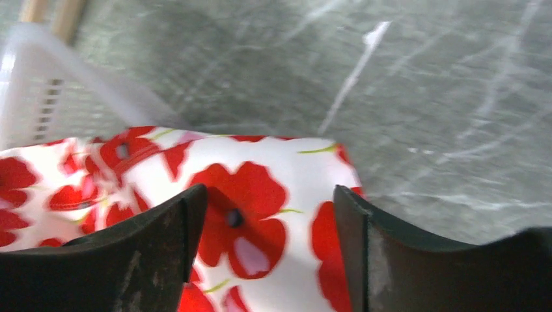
- Using the red floral garment at 248,199 as the baseline, is the white basket at 66,100 farther from the camera or closer to it?
= farther
- To line up with the white basket at 66,100, should the gripper slide right or left?
= left
- Which way, left or right, should the red floral garment at 248,199 be dragged across the image to reach the white basket at 66,100?
= left
